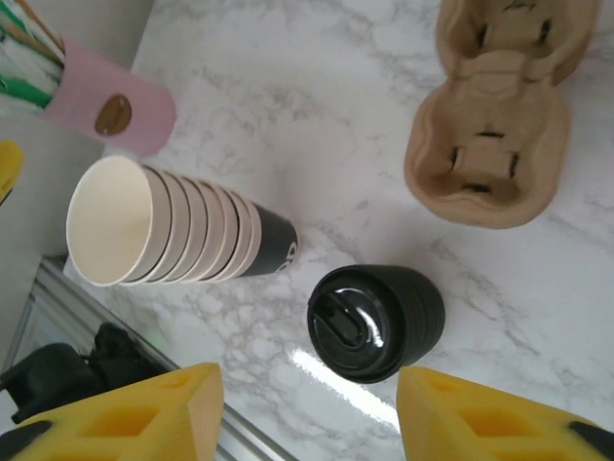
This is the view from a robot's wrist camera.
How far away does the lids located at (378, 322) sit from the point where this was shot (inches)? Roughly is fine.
Maybe 10 inches.
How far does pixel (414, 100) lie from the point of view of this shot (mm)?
It's roughly 387 millimeters from the lens.
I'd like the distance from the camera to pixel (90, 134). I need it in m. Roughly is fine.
It's about 0.49 meters away.
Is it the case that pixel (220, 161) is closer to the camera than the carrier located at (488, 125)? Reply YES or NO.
NO
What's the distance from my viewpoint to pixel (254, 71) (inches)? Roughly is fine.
Roughly 19 inches from the viewpoint.
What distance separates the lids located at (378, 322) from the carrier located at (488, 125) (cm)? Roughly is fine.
roughly 18 centimeters
